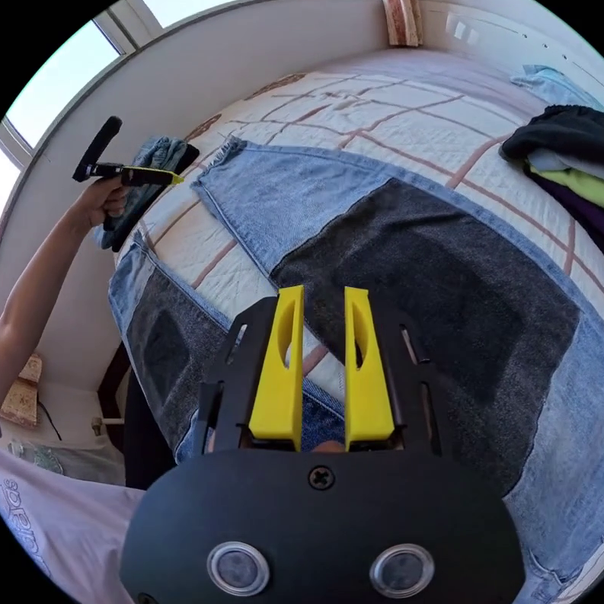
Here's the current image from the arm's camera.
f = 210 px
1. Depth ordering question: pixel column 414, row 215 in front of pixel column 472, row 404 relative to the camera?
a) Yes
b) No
b)
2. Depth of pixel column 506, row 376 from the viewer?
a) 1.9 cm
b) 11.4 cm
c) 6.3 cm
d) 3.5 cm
b)
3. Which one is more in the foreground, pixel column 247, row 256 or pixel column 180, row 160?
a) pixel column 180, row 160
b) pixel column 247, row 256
b)
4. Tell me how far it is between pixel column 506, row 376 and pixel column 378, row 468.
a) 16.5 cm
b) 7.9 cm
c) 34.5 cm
a)
